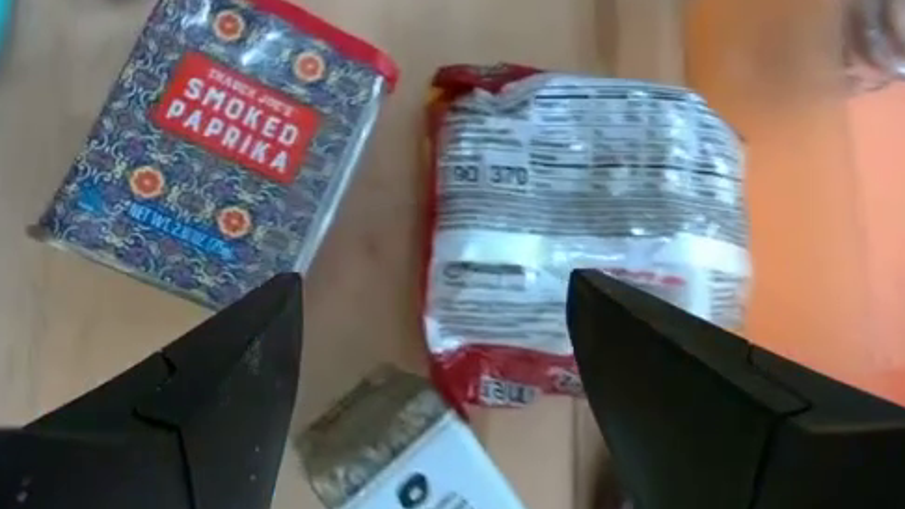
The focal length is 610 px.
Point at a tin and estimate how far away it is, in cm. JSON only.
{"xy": [216, 112], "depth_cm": 15.2}
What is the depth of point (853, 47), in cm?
22.4
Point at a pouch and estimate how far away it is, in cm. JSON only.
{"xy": [583, 224], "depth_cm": 18.7}
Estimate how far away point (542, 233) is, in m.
0.186
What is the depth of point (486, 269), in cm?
18.0
